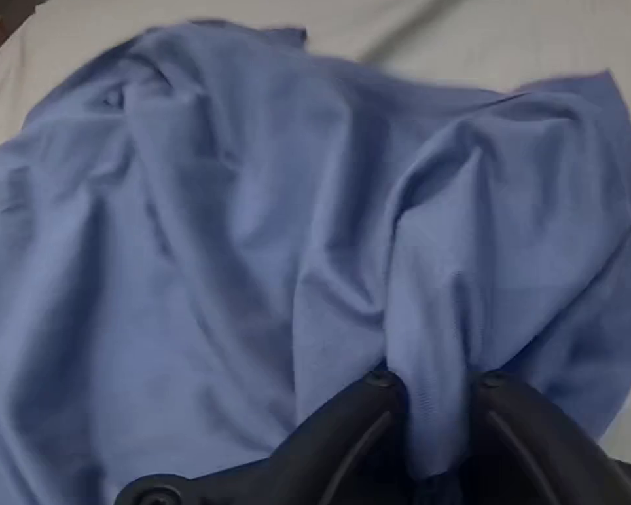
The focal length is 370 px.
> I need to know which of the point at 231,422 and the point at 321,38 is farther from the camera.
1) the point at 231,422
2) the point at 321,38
2
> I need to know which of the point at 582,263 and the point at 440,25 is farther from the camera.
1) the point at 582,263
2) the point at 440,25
2
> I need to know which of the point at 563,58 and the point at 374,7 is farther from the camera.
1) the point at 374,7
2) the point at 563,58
1
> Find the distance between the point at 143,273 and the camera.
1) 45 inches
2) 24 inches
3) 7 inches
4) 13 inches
3
